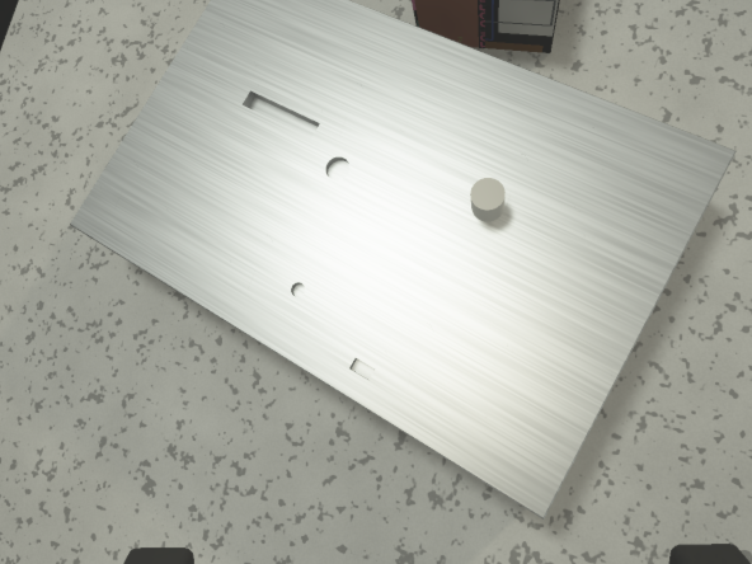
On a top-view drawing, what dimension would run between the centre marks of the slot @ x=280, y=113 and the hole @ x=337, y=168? 1.3 inches
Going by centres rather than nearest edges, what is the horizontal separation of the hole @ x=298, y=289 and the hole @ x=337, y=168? 1.8 inches
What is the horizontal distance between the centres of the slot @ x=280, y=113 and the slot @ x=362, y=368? 3.9 inches
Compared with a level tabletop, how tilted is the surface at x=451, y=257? 0 deg
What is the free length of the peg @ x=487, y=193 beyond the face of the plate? 0.5 inches
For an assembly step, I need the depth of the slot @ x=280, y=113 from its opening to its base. 0.2 inches
